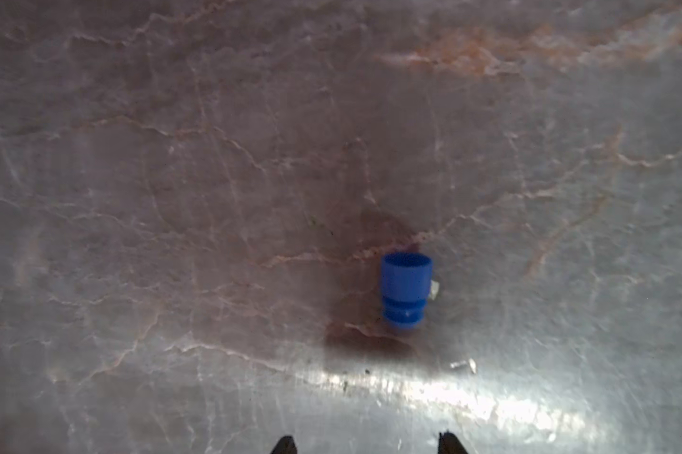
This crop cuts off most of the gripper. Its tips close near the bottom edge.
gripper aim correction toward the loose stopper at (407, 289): Right by 1.1 cm, up by 4.1 cm.
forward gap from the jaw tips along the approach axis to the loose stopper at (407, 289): 1.9 cm.
